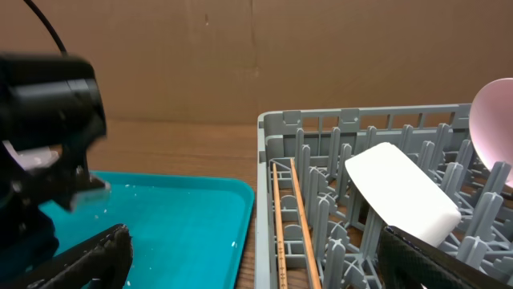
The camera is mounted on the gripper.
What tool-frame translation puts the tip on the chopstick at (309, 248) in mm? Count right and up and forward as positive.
(+54, -134, +123)
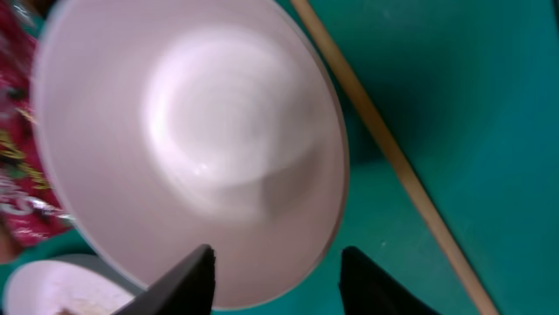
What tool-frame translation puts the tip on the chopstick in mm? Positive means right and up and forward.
(+29, +51, +47)
